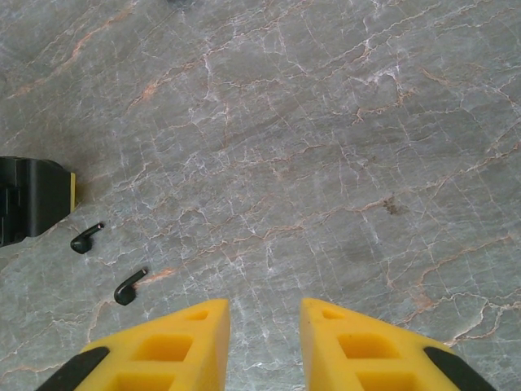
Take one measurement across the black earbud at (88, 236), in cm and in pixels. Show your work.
Real size ≈ 3.3 cm
Endpoints: (75, 250), (102, 223)
Size in pixels = √((102 − 75)² + (250 − 223)²) = 38 px
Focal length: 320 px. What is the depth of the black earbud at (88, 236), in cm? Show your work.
Distance = focal length × real size / size in pixels = 320 × 3.3 / 38 = 27.8 cm
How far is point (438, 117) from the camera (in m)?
0.222
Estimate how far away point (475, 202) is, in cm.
20.7
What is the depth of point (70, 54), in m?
0.338
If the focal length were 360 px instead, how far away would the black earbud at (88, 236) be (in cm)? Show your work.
Distance = focal length × real size / size in pixels = 360 × 3.3 / 38 = 31.3 cm
